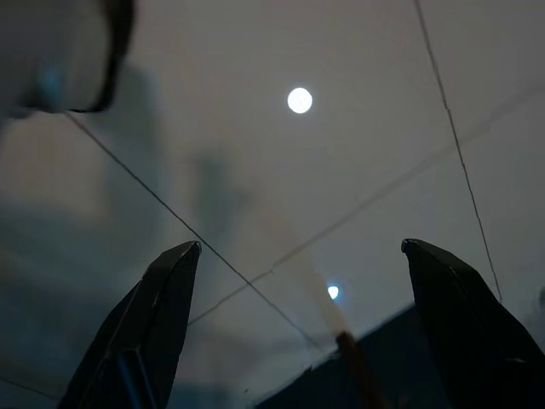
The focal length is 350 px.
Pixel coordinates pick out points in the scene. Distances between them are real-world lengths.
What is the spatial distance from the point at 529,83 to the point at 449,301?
0.944 m

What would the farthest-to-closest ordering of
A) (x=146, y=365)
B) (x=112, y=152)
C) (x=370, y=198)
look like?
(x=370, y=198) > (x=112, y=152) > (x=146, y=365)

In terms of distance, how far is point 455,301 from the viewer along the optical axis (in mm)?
83

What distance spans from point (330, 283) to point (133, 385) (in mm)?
846

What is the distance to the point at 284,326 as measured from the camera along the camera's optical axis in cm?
90.9

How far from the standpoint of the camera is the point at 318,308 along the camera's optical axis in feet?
2.980

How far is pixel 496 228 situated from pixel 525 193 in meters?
0.115

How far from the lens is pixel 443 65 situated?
2.244 ft

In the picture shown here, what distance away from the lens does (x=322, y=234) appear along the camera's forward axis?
0.806 meters

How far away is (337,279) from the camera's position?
881mm

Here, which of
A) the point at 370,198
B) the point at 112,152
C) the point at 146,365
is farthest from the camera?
the point at 370,198

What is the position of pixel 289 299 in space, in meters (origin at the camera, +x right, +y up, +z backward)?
(0.043, -0.250, -0.870)

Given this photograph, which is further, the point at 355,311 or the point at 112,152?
the point at 355,311

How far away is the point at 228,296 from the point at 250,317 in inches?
3.73

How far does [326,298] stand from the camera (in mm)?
898

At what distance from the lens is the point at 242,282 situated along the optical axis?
0.824m

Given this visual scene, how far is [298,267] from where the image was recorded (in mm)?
832

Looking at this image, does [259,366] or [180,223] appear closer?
[180,223]

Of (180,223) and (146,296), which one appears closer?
(146,296)

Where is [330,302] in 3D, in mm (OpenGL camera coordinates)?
(153, -268, -908)

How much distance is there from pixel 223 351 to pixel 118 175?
0.529 m

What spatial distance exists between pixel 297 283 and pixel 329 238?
14.2 centimetres

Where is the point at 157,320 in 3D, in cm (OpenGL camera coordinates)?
(-2.6, -2.7, -7.6)
